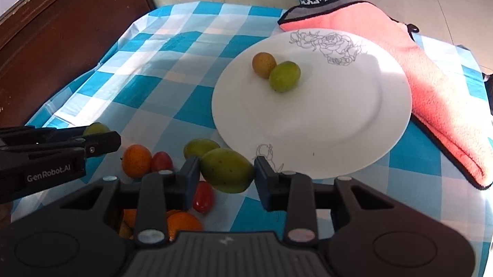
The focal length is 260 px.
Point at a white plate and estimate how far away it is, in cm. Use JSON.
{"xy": [346, 113], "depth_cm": 22.2}
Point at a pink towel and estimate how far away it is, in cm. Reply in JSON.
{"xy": [441, 110], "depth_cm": 17.2}
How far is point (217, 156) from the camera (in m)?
0.134
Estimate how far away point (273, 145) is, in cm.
21.5
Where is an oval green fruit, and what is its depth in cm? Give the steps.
Location: (197, 147)
Edges: (183, 150), (219, 144)
Span in pixels = √((219 − 183)² + (150 − 144)²) = 36 px
Real span ≈ 3.3 cm
Distance = focal length × real span ÷ span in pixels = 260 × 3.3 ÷ 36 = 23.8 cm
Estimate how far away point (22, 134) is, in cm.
16.8
